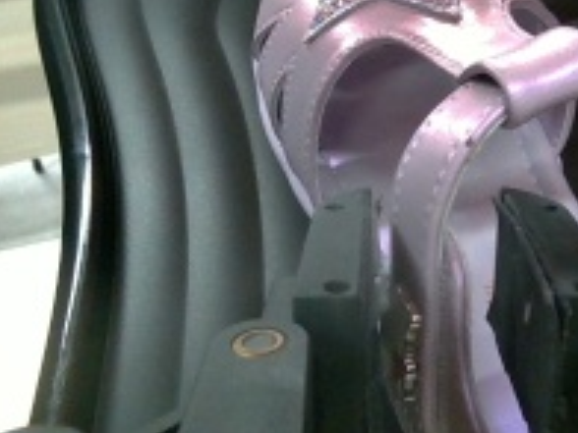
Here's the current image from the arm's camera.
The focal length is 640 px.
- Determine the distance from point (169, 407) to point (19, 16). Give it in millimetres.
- 1215 mm
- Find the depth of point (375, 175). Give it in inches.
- I'd estimate 5.6 in.
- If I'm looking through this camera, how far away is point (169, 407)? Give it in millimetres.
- Estimated at 148 mm.
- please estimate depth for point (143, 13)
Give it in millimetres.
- Approximately 206 mm.
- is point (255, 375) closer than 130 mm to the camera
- yes
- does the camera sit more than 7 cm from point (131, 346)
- yes
